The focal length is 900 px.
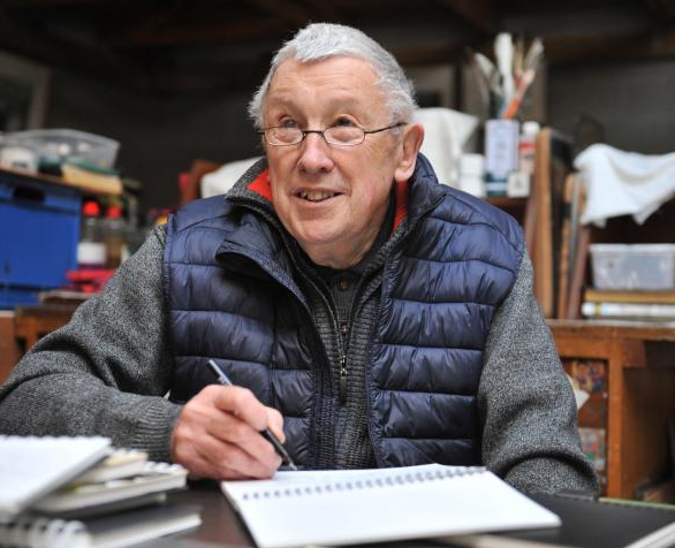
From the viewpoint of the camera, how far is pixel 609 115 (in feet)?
19.9

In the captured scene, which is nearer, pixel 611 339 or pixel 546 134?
pixel 611 339

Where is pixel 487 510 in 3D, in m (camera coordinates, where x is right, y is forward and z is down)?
(0.14, 0.81, 0.21)

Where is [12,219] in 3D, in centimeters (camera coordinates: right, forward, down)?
(-112, 308, -19)

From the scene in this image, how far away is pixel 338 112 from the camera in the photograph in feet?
4.78

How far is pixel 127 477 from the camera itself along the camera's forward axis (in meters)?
0.81

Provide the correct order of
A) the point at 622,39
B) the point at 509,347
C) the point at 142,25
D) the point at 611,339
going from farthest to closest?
the point at 142,25 > the point at 622,39 > the point at 611,339 > the point at 509,347

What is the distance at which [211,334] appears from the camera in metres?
1.47

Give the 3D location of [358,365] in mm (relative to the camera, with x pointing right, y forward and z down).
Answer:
(34, 1446, 147)

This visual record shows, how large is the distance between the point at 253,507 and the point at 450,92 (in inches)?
228

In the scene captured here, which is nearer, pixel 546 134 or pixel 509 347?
pixel 509 347

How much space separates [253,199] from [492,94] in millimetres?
1525

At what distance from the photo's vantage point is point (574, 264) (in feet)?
8.58

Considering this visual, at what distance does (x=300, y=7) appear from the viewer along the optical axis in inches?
248

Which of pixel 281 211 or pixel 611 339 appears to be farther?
pixel 611 339

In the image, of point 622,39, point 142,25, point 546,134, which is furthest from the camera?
point 142,25

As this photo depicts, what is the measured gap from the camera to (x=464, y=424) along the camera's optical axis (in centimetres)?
145

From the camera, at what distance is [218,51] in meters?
7.55

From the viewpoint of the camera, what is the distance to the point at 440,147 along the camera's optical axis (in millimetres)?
2798

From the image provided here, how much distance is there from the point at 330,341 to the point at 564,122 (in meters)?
5.09

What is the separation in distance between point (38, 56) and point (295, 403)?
5.81 metres

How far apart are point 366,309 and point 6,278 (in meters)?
2.00

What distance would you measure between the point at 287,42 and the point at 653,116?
16.2ft
